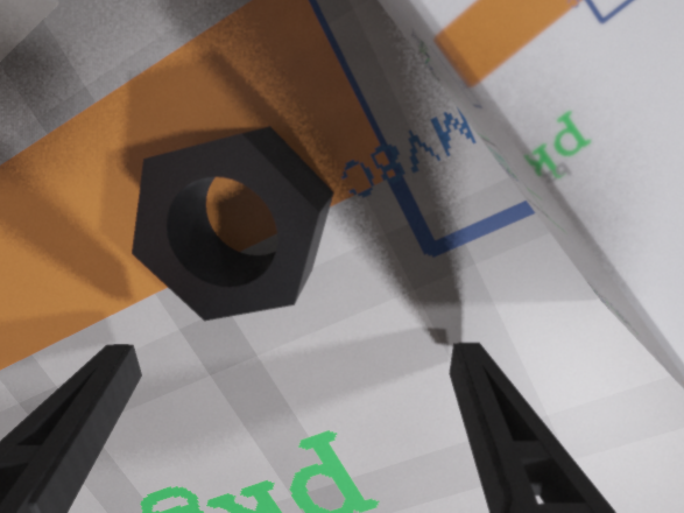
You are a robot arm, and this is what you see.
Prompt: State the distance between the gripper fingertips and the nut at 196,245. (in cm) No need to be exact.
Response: 3

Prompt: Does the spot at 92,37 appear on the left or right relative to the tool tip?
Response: left

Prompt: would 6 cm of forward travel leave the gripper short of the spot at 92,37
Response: No.

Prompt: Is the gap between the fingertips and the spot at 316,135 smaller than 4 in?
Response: Yes.

